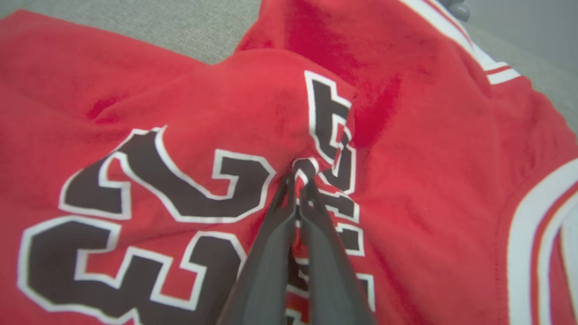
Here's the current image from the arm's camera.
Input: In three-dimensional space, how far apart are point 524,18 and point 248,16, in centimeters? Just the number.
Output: 46.8
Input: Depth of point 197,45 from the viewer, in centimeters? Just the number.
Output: 14.1
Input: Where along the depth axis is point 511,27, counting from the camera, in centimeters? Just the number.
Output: 35.7
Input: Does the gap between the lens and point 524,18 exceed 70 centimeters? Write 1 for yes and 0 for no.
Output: 0
